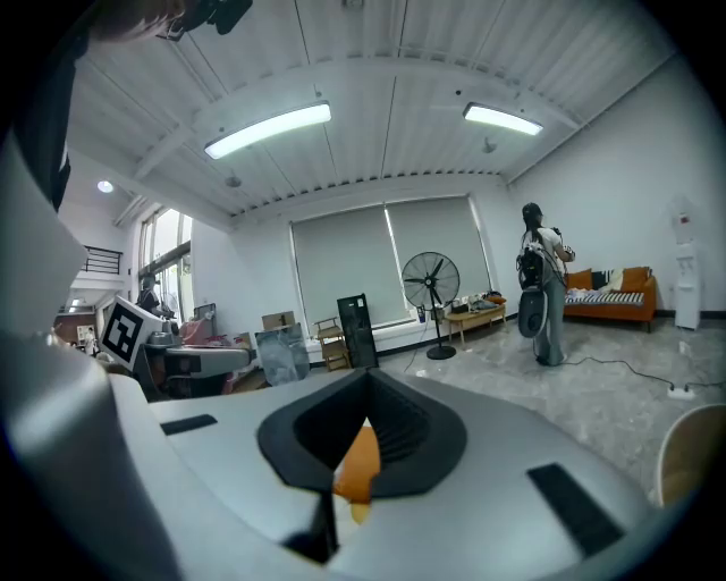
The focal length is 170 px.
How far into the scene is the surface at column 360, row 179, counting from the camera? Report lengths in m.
Looks like 2.564 m.
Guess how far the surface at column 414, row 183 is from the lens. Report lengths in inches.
Approximately 105.2 in.
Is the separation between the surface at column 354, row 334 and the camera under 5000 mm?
yes
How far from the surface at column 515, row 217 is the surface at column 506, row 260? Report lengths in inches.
They're about 39.4 in apart.
